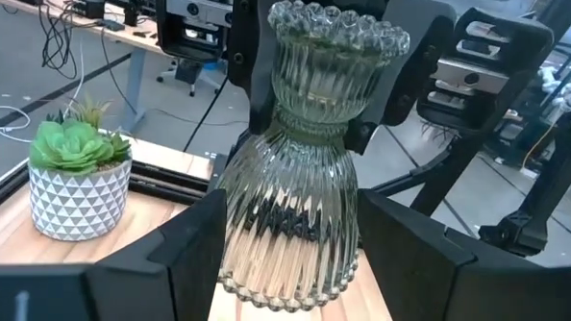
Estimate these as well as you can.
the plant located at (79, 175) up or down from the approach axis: down
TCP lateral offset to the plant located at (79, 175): 256 mm to the left
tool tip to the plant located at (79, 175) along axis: 273 mm
